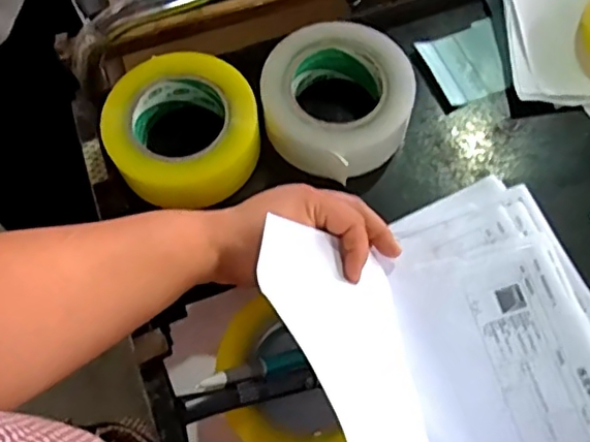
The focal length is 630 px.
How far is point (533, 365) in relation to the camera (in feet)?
1.49

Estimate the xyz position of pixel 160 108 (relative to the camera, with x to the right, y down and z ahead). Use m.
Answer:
(-0.118, -0.099, 0.551)

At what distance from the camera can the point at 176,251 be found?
40.0 cm

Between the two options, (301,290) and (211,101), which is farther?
(211,101)

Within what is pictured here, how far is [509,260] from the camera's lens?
0.49 meters

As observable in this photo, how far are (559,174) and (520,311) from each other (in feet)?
0.45

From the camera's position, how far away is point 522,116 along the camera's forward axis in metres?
0.55

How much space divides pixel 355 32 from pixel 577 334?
29.7cm

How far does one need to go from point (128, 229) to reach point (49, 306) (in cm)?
7.0

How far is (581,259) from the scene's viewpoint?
0.51m

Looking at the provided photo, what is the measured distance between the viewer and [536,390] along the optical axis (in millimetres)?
446

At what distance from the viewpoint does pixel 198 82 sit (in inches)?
20.81

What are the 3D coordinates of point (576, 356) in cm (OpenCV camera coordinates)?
(20.2, 9.7, 44.8)

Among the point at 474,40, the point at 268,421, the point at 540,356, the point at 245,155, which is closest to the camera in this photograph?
the point at 268,421

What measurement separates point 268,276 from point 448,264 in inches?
6.61

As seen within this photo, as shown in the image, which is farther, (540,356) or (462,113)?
(462,113)

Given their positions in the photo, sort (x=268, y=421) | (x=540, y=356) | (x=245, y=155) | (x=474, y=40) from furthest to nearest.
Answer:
(x=474, y=40) → (x=245, y=155) → (x=540, y=356) → (x=268, y=421)

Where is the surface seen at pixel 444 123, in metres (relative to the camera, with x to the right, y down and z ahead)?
(0.131, -0.085, 0.547)

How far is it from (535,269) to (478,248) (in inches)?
1.78

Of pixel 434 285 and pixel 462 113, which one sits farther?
pixel 462 113

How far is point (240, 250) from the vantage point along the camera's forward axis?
428mm

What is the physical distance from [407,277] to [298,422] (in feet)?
0.49

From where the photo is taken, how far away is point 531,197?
521 mm
